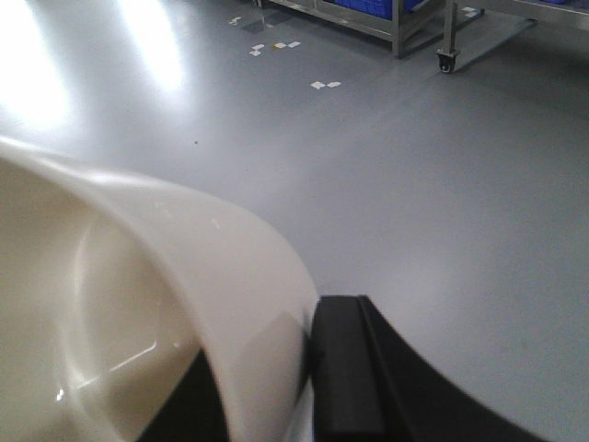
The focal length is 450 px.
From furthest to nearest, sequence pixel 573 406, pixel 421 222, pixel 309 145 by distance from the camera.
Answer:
pixel 309 145, pixel 421 222, pixel 573 406

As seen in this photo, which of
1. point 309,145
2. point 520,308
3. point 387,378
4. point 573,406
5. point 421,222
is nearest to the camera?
point 387,378

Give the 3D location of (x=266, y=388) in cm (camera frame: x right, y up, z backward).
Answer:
(-0.6, -3.8, -9.7)

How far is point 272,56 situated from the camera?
7.935 ft

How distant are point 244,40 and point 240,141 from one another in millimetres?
1007

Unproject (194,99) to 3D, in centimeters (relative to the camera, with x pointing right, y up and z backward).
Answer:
(-48.2, 51.6, -221.9)

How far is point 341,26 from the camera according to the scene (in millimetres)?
2553

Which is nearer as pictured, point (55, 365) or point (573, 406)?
point (55, 365)

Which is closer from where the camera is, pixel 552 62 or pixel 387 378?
pixel 387 378

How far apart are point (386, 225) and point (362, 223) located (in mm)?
78

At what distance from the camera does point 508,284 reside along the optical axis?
1210mm

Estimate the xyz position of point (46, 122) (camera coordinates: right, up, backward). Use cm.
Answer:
(-123.2, 41.6, -229.3)

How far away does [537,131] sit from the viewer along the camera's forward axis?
1635 mm

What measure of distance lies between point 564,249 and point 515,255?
129 millimetres

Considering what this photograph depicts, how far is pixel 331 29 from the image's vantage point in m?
2.542

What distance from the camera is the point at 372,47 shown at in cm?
230.9

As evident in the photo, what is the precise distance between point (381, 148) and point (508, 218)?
1.727 feet

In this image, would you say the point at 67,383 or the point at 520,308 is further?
the point at 520,308

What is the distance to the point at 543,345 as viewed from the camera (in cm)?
107.7

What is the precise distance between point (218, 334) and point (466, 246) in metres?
1.331

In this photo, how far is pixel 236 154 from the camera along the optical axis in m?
1.835

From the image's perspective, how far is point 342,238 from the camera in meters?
1.419

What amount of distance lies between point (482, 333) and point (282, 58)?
68.86 inches
